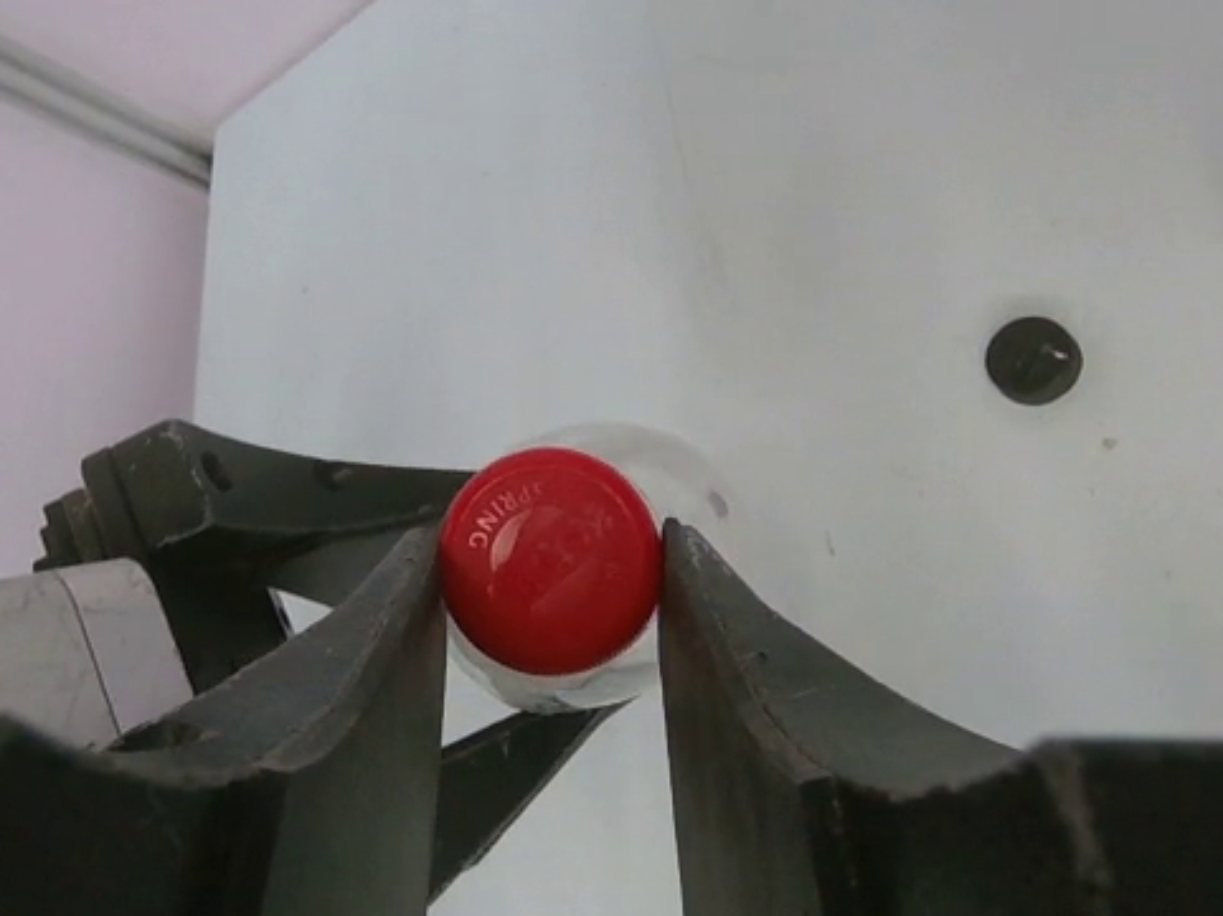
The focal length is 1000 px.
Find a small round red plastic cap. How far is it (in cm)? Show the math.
Position in the image: (546, 546)
Edges: (550, 450), (550, 676)
Span in the image = 676 - 450 = 226 px
Actual span ≈ 3.1 cm
Distance = focal length × actual span / span in the image = 1000 × 3.1 / 226 = 13.7 cm
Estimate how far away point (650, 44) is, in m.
0.521
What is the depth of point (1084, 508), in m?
0.332
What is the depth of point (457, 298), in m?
0.569
